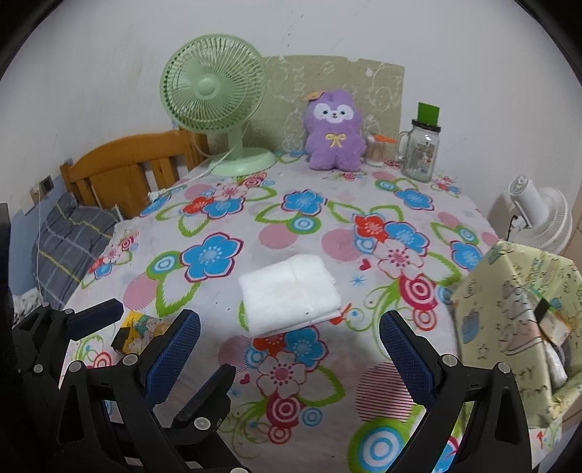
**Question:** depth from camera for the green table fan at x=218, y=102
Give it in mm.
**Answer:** The green table fan at x=218, y=102 sits about 335 mm away.

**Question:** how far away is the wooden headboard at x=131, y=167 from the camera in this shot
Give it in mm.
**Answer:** Approximately 648 mm.

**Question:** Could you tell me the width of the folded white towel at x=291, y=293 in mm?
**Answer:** Around 89 mm across.

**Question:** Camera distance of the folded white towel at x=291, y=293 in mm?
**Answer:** I'd say 203 mm.

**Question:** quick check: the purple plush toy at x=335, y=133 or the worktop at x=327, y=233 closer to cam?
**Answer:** That's the worktop.

